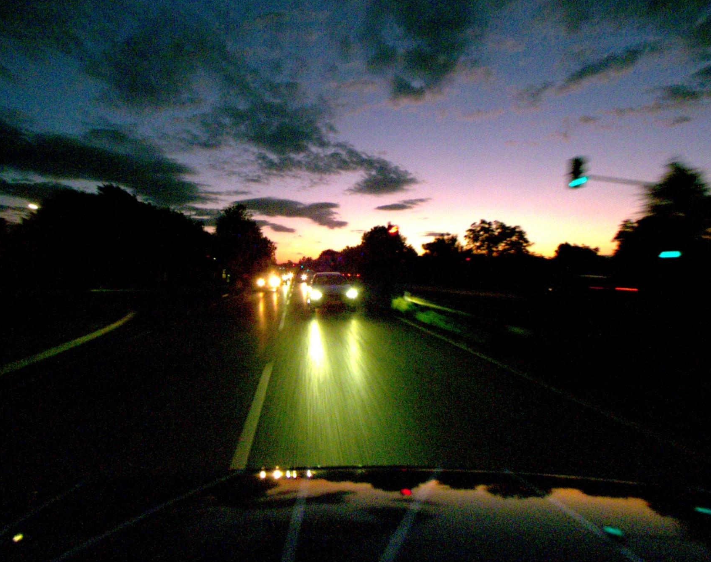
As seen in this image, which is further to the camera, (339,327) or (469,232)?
(469,232)

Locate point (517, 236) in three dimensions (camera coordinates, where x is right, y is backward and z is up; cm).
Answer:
(2711, -6917, 768)

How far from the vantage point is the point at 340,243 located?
41523mm

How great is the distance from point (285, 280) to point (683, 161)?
1409 inches

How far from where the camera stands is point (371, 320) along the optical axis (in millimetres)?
12077

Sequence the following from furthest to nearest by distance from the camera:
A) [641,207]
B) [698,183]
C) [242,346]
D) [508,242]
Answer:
[508,242] > [641,207] > [698,183] > [242,346]

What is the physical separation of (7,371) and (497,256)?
73340mm

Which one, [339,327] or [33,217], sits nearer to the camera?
[339,327]

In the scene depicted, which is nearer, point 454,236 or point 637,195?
point 637,195

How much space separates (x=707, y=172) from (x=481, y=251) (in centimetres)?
5015

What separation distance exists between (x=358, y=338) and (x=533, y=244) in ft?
215

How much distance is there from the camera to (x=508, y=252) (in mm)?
68083

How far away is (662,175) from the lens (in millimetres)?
22931

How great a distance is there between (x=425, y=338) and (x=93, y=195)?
169 feet

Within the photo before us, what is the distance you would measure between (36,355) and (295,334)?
5531mm

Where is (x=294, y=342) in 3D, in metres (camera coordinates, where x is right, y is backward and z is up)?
(-1.45, -8.78, -1.42)

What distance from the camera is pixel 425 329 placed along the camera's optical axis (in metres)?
10.0

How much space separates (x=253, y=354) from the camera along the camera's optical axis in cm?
764

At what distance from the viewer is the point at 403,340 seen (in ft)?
29.0

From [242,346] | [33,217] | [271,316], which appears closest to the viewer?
[242,346]

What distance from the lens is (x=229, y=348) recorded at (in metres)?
8.20

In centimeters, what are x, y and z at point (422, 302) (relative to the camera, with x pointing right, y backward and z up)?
(194, -1189, -64)

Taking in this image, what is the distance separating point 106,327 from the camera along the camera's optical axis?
407 inches
